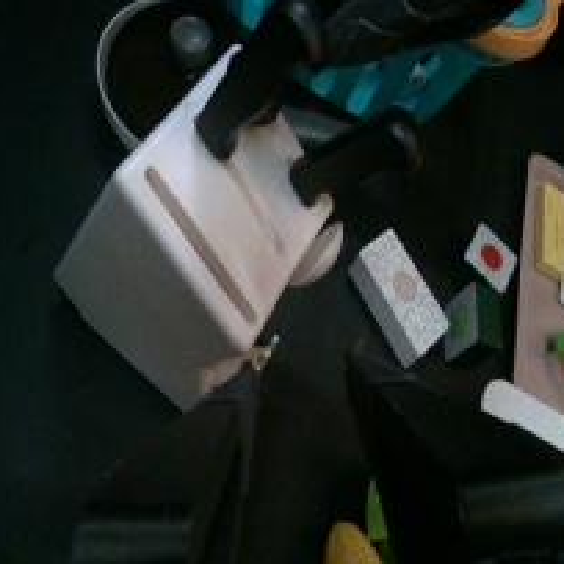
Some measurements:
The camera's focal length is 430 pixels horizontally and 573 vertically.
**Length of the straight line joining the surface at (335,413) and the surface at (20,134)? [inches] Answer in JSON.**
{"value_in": 10.7}

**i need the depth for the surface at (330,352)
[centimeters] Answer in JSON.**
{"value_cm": 32.4}

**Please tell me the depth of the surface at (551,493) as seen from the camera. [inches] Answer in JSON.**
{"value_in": 2.8}

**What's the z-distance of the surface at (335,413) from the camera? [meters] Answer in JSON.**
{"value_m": 0.308}

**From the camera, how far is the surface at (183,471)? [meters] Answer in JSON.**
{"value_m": 0.082}

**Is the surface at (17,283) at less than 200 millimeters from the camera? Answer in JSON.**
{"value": false}

